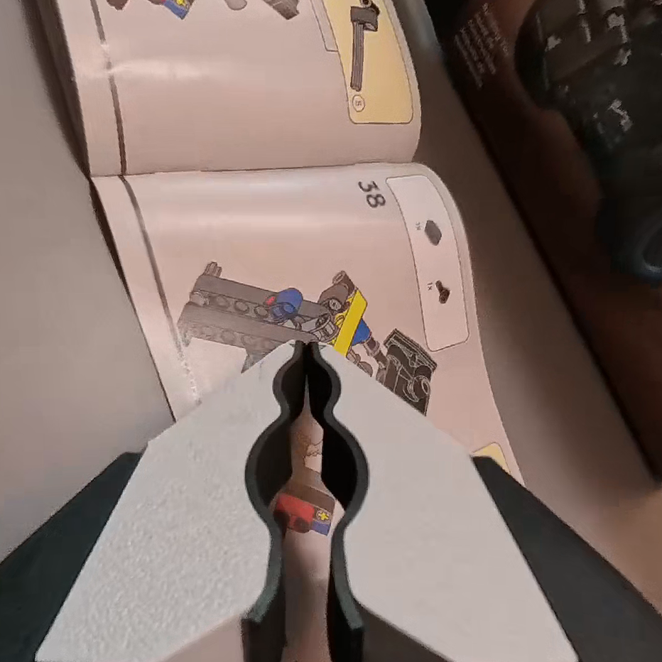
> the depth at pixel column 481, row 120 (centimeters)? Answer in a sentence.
By my estimate, pixel column 481, row 120 is 21.9 cm from the camera.
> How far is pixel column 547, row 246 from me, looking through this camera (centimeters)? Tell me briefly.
Pixel column 547, row 246 sits 21.7 cm from the camera.
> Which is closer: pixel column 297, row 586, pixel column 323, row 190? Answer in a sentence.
For pixel column 297, row 586 versus pixel column 323, row 190, closer to the camera is pixel column 297, row 586.
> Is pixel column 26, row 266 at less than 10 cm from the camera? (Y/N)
N
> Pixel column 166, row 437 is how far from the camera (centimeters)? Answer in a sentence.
The range from the camera to pixel column 166, row 437 is 9.6 cm.
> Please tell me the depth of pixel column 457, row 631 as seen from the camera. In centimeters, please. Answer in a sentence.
Looking through the camera, pixel column 457, row 631 is about 6.5 cm away.
